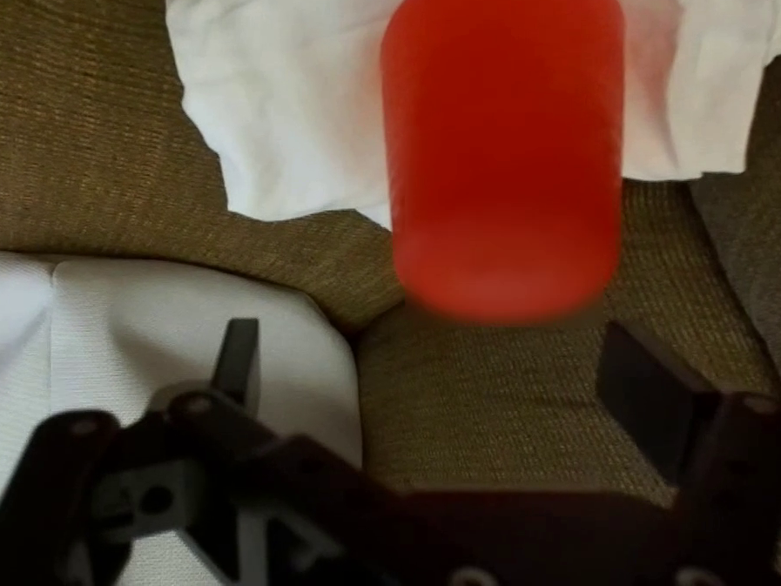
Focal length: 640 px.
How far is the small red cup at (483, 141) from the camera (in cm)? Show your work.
Real size ≈ 6.2 cm
Opposite edges: (387, 141), (621, 141)
Size in the image = 621 - 387 = 234 px
Depth = focal length × real size / size in the image = 640 × 6.2 / 234 = 17.0 cm
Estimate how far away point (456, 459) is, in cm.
39.9
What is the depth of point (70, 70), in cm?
24.6
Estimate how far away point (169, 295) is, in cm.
37.0
